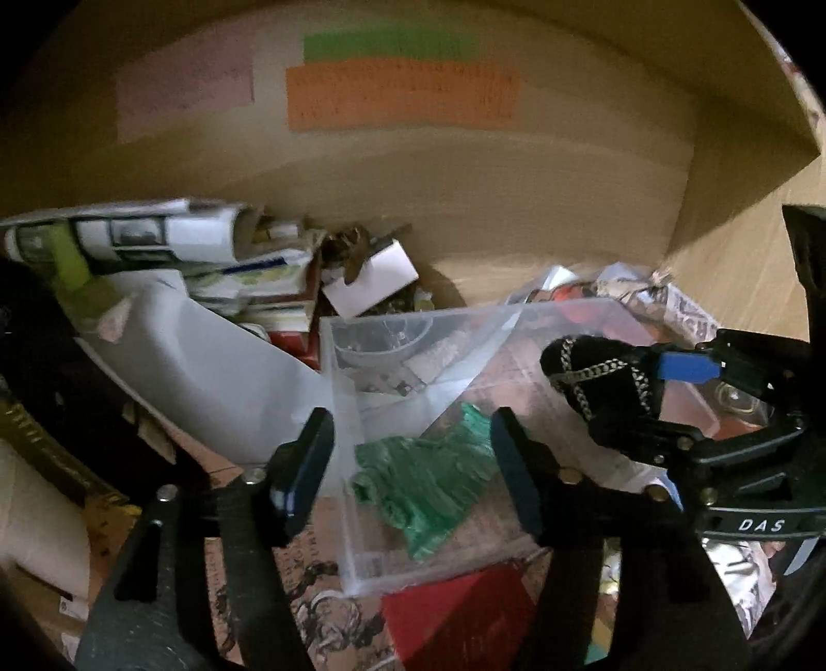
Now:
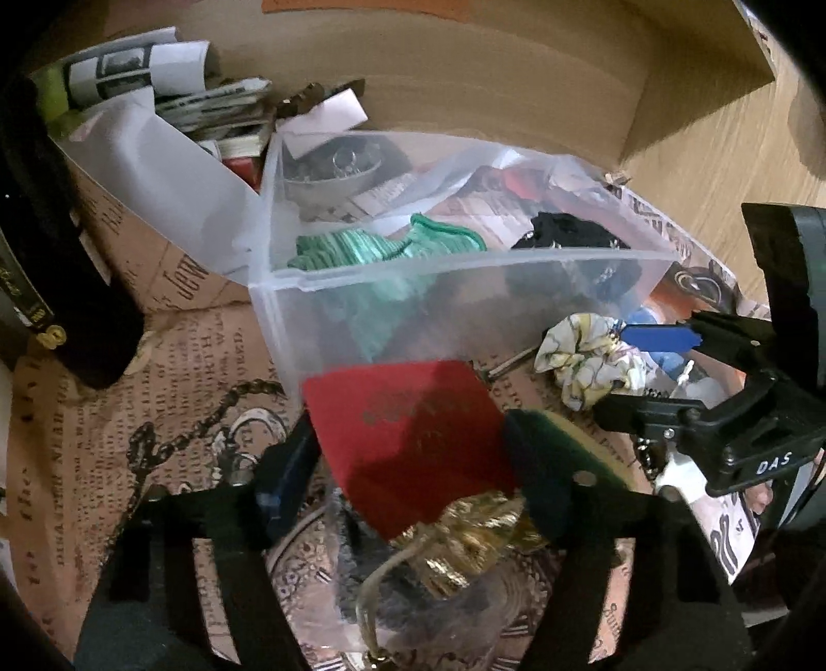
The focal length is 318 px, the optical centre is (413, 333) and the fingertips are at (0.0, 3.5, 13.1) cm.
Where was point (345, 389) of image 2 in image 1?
[411, 605]
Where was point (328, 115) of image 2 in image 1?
[376, 276]
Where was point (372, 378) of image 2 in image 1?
[431, 594]
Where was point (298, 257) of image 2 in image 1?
[358, 470]
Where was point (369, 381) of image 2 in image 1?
[429, 597]
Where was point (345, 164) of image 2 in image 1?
[397, 329]
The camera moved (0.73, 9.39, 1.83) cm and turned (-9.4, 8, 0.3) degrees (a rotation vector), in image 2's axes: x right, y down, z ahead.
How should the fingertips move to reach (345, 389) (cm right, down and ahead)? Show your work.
In image 1: (411, 605)
Lens distortion: too large to triangulate
Depth by eye ≈ 11.3 cm
Right of the camera = (x − centre x) × depth ÷ focal length = (345 − 413) × 11.3 ÷ 318 = -2.4 cm
Down from the camera = (y − centre y) × depth ÷ focal length = (389 − 333) × 11.3 ÷ 318 = 2.0 cm
Offset = (right, down, depth) − fingertips = (-2.4, 2.0, 11.3) − (0.0, 3.5, 13.1) = (-2.4, -1.5, -1.8) cm
Between the fingers? maybe
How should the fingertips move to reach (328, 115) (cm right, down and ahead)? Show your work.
In image 1: (376, 276)
Lens distortion: too large to triangulate
Depth by eye ≈ 20.8 cm
Right of the camera ≈ -6.9 cm
Down from the camera ≈ -17.7 cm
Offset = (right, down, depth) − fingertips = (-6.9, -17.7, 20.8) − (0.0, 3.5, 13.1) = (-6.9, -21.2, 7.7) cm
Between the fingers? no
